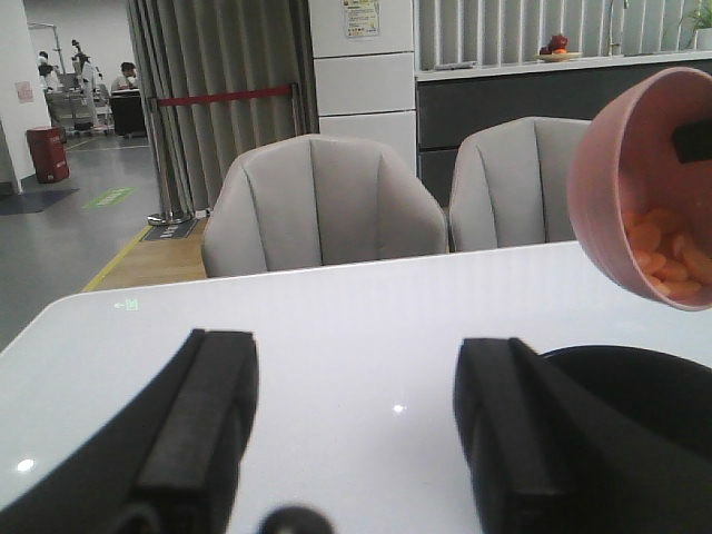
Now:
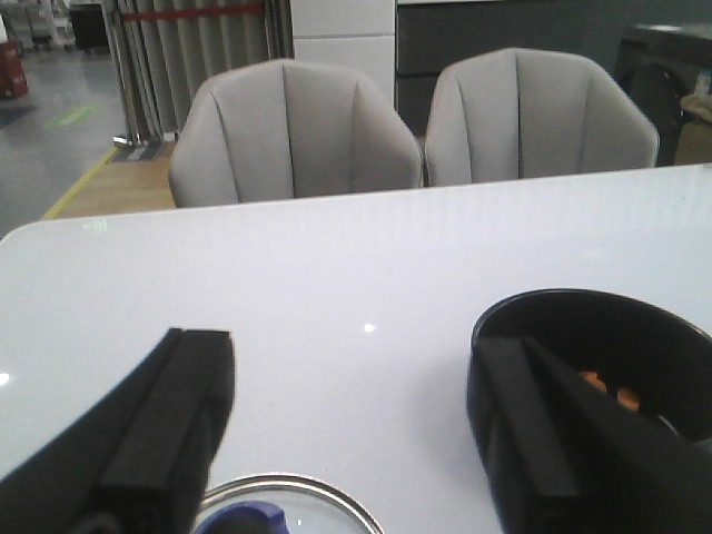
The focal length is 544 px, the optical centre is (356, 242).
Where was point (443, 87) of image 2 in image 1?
[464, 156]
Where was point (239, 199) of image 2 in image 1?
[268, 269]
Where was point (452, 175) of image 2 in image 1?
[477, 240]
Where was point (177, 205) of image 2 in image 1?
[209, 275]
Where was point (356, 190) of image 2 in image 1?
[383, 257]
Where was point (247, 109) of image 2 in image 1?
[276, 183]
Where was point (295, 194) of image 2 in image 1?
[322, 263]
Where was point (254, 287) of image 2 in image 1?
[284, 353]
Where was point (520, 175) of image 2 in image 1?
[546, 239]
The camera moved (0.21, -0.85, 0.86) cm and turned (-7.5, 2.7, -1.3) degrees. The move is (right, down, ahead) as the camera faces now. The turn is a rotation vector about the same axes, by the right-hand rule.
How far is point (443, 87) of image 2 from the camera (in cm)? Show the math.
In image 1: (464, 156)
Lens distortion: small
With the camera's turn undone = (464, 156) rotated by (7.5, -2.7, 1.3) degrees = (443, 84)
Disparity in y = 84 - 87 = -3 px, too small to triangulate
Depth ~ 114.9 cm
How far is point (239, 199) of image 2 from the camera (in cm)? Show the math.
In image 1: (268, 269)
Lens distortion: small
With the camera's turn undone = (268, 269) rotated by (7.5, -2.7, 1.3) degrees = (241, 195)
Disparity in y = 195 - 199 = -4 px, too small to triangulate
Depth ~ 111.1 cm
